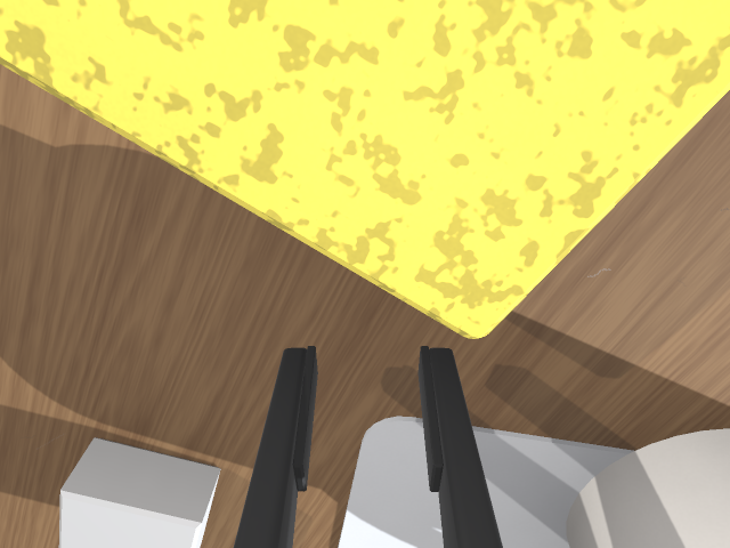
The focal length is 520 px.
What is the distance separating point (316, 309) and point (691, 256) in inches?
3.49

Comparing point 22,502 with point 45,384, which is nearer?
point 45,384

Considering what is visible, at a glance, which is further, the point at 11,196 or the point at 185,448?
the point at 185,448

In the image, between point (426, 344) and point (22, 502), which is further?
point (22, 502)

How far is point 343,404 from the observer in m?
0.145

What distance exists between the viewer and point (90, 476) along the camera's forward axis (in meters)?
0.145

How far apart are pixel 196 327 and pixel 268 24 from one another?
86 millimetres

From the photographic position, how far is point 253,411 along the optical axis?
14.8cm

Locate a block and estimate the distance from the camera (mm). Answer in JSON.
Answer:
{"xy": [135, 499], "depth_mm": 143}

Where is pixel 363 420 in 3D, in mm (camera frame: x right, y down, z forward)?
(0, 42, 148)

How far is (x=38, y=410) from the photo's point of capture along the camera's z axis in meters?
0.152

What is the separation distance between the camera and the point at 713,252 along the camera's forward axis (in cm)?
11.7

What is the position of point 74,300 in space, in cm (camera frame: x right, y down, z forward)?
(-7.4, 0.7, 13.2)

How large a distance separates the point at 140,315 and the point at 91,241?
0.073ft

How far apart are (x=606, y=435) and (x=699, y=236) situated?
6.3cm

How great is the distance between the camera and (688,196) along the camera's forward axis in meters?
0.111

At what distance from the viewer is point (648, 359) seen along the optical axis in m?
0.133

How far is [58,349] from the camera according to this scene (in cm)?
14.0
